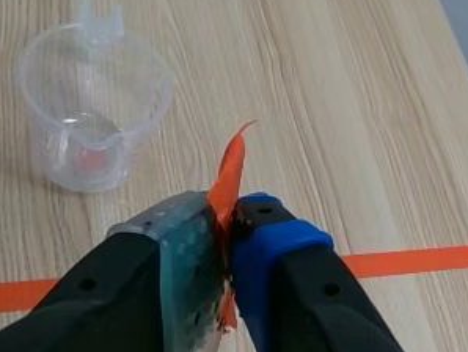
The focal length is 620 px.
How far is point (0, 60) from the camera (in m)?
0.469
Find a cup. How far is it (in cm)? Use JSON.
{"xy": [95, 84], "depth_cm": 48.4}
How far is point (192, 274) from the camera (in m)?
0.114
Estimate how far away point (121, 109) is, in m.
0.479
